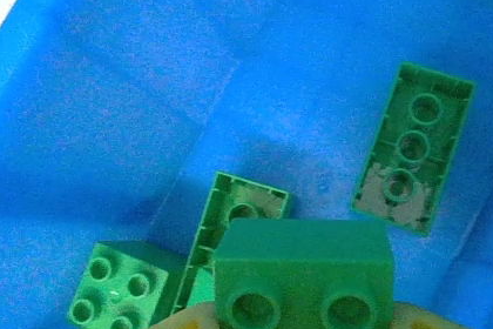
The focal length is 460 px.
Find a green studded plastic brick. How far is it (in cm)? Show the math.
Pixel: (407, 167)
Endpoints: (389, 220), (438, 73)
Span in the image = √((438 - 389)² + (220 - 73)²) = 155 px
True span ≈ 6.2 cm
Depth = focal length · true span / span in the image = 460 · 6.2 / 155 = 18.4 cm
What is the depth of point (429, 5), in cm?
20.7
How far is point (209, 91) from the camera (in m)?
0.20
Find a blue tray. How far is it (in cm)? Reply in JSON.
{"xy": [209, 22], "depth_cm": 18.2}
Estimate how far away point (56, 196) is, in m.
0.15
